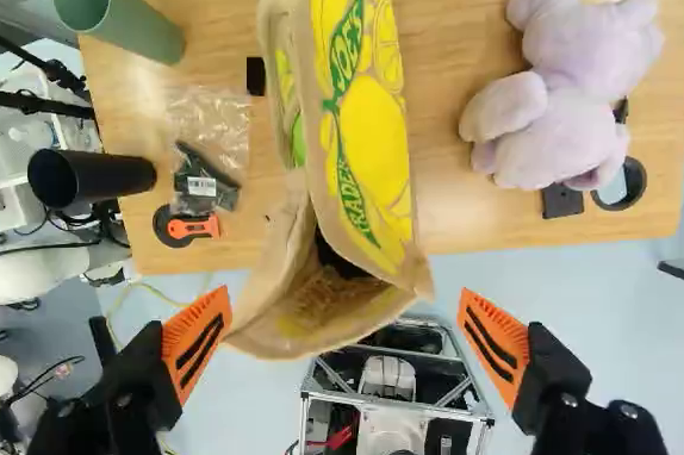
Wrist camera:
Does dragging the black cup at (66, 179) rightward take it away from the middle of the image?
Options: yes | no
no
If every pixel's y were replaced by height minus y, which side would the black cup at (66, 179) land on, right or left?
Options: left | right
left
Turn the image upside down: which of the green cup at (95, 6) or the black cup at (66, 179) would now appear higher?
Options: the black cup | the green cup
the black cup
